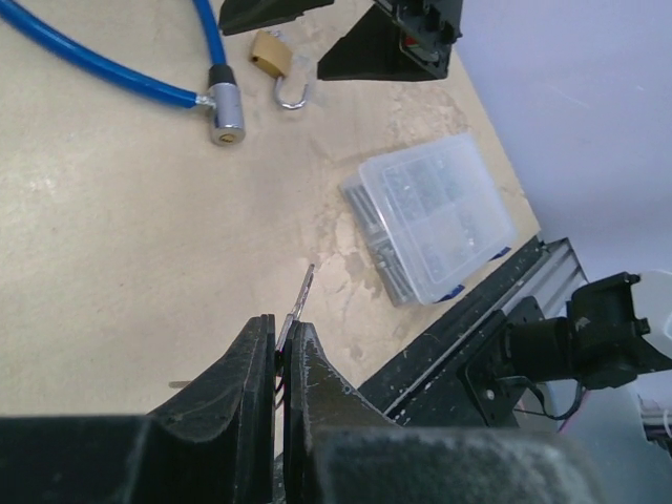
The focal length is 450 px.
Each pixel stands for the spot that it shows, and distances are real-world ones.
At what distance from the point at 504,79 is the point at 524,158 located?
0.406 ft

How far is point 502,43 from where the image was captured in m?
0.690

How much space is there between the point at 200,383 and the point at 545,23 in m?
0.732

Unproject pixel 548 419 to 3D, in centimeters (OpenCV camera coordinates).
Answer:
(23.9, 18.9, 52.0)

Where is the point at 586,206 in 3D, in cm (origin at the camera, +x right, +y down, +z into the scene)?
(36.9, -6.7, 68.8)

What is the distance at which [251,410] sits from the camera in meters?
0.076

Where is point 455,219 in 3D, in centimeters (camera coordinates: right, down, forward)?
(11.7, -3.2, 45.3)

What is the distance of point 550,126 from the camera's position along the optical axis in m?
0.684

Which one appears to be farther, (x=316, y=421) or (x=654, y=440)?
(x=654, y=440)

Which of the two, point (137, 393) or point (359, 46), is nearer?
point (137, 393)

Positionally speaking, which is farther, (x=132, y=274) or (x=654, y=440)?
(x=654, y=440)

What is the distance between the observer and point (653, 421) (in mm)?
695

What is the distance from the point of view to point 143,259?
10.73 inches

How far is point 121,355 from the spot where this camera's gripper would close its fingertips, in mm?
149

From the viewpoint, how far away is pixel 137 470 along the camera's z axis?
0.107ft

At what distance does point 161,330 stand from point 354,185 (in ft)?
0.682

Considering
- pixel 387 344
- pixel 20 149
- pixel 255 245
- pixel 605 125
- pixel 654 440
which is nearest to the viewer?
pixel 20 149

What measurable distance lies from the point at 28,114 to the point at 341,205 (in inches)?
9.71

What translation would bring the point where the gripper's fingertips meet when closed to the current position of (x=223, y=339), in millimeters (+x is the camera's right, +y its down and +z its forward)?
(-58, 32, 145)

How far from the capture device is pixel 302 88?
1.390 ft

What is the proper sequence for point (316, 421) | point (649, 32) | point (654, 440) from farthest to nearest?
1. point (654, 440)
2. point (649, 32)
3. point (316, 421)

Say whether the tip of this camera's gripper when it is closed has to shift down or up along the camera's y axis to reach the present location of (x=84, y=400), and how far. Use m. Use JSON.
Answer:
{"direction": "down", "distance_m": 0.053}

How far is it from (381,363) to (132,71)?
11.45 inches

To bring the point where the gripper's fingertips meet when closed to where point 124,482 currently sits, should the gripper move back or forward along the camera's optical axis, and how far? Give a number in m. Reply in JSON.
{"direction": "back", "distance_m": 0.117}

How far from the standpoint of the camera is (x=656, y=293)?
14.99 inches

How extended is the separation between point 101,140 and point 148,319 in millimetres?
118

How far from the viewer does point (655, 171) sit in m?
0.621
